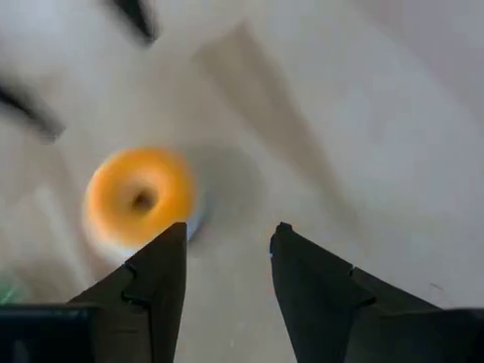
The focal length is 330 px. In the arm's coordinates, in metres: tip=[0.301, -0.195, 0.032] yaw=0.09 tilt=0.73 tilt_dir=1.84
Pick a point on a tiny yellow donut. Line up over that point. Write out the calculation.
Tiny yellow donut: pixel (139, 193)
Going straight down, the gripper lands at: (238, 253)
Offset right in the picture ≈ -0.039 m
Offset up in the picture ≈ 0.024 m
Picture right, in the arm's axes = (cos(yaw), sin(yaw)) = (cos(0.09), sin(0.09)) = (0.996, 0.090)
Picture up, in the arm's axes = (-sin(yaw), cos(yaw)) = (-0.090, 0.996)
Move = offset right * picture right + offset up * picture up = -0.039 * (0.996, 0.090) + 0.024 * (-0.090, 0.996) = (-0.041, 0.020) m
Target = tip + move = (0.301, -0.195) + (-0.041, 0.020) = (0.260, -0.175) m
Distance to move = sqrt((-0.041)^2 + 0.020^2) = 0.046 m
Lined up to begin with (within 0.02 m)? 0.046 >= 0.02, so no
